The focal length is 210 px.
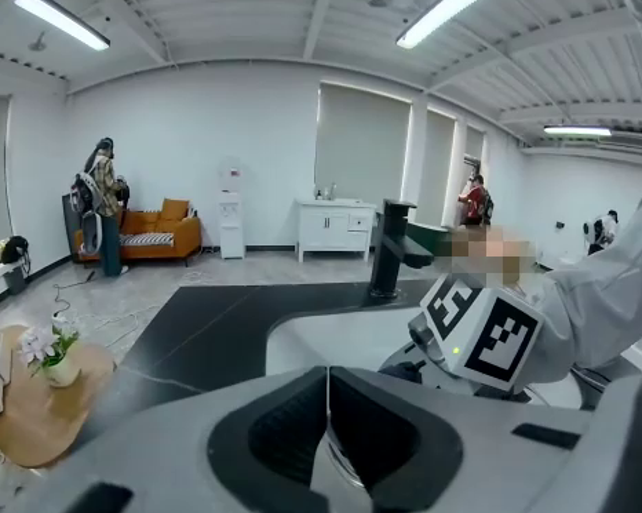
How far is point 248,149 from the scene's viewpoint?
2529 millimetres

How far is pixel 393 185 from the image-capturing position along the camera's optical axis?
3.162 metres

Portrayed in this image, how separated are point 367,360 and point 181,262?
109.09 inches

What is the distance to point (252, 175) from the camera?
8.668 feet

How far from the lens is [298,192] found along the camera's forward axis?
2.842 meters

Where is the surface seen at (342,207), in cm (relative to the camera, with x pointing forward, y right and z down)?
(256.4, 26.6, -61.6)

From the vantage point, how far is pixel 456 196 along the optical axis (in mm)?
3368

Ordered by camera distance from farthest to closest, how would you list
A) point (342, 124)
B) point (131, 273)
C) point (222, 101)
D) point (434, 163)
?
1. point (434, 163)
2. point (342, 124)
3. point (222, 101)
4. point (131, 273)

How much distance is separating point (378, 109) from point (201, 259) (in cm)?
331.5

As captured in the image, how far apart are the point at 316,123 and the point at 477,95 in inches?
108.88

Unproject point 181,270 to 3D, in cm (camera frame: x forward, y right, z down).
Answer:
(214.5, -161.8, 15.4)

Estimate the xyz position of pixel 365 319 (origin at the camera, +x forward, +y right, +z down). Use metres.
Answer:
(0.332, 0.075, 0.105)

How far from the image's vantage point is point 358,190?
10.083 feet

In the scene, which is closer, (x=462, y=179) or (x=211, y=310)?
(x=211, y=310)

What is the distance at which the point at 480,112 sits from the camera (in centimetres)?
264.8

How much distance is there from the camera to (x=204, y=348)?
220mm

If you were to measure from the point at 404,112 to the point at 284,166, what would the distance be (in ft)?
6.905

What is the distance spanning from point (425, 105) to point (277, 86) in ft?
7.568

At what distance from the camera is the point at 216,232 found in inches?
109.15

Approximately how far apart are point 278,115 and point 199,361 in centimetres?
306.5

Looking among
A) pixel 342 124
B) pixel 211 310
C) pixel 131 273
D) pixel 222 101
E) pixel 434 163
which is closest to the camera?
pixel 211 310

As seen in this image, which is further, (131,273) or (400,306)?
(131,273)

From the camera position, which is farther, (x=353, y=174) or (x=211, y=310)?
(x=353, y=174)
